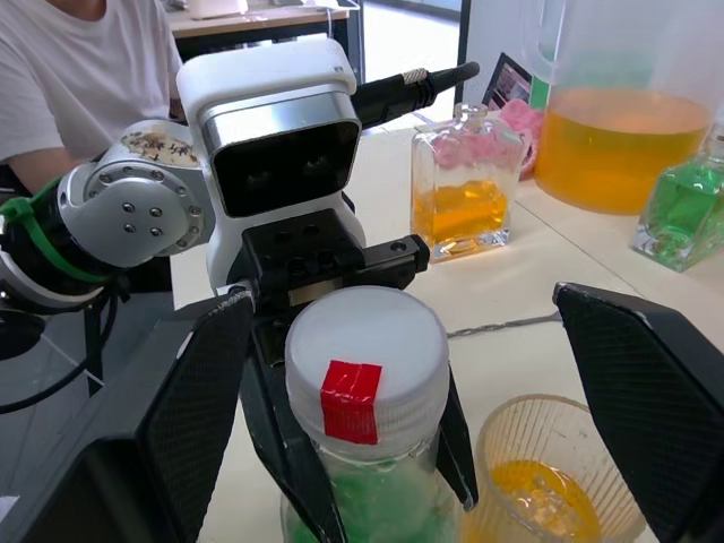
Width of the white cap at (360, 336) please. Approx. 3.4 cm
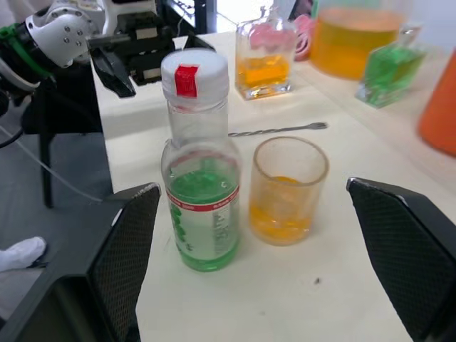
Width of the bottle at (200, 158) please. Approx. 5.6 cm
